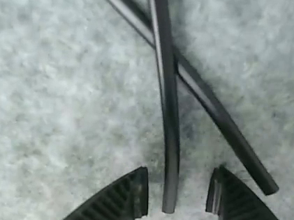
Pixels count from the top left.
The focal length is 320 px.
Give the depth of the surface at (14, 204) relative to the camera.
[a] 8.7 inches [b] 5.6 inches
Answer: b
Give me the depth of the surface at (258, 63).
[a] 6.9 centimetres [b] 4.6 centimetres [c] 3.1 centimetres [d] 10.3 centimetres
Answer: d
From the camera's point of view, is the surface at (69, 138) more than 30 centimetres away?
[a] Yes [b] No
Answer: b
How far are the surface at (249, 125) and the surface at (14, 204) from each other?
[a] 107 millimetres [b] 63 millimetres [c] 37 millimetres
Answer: a
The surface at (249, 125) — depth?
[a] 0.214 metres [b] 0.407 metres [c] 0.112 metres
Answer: c
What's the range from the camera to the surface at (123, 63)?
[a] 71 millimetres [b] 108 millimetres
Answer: b
